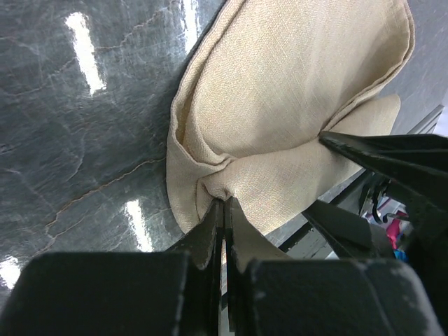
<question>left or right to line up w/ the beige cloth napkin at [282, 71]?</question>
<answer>right</answer>
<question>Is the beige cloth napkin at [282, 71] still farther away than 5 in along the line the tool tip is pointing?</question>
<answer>no</answer>
